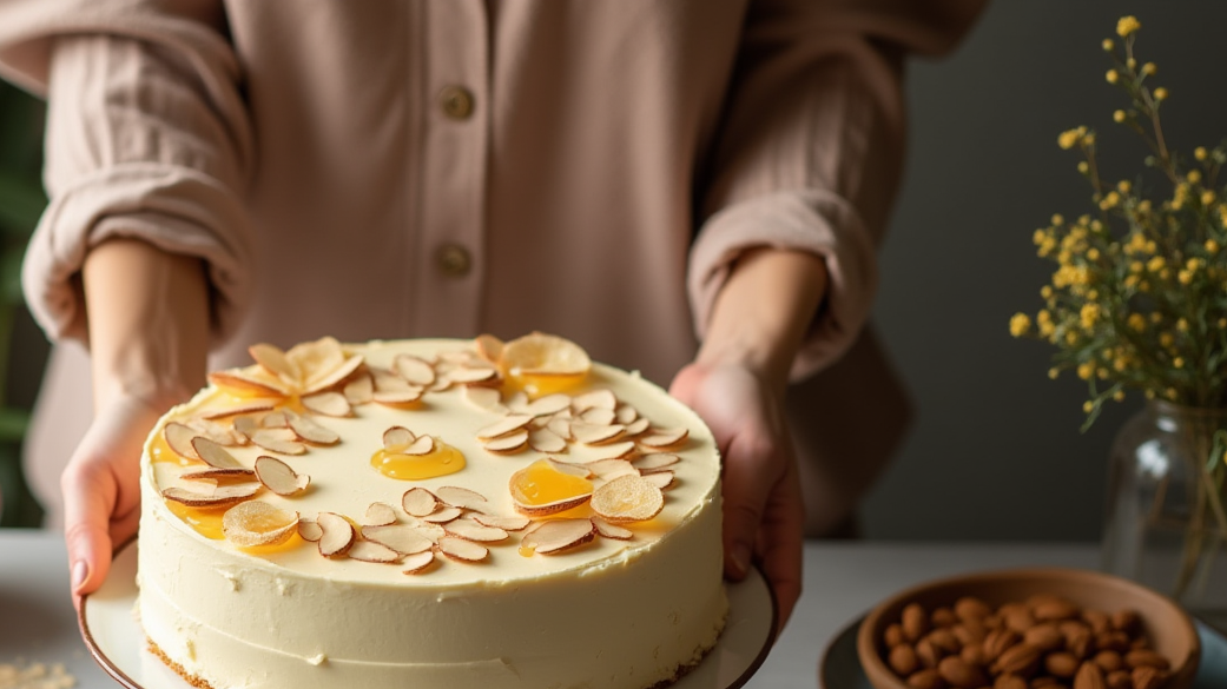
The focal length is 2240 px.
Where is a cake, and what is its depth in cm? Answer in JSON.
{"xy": [429, 538], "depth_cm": 85.8}
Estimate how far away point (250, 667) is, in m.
0.861
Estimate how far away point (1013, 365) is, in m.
1.808
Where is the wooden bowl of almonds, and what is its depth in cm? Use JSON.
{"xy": [1029, 660], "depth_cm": 97.4}
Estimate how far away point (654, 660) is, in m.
0.876
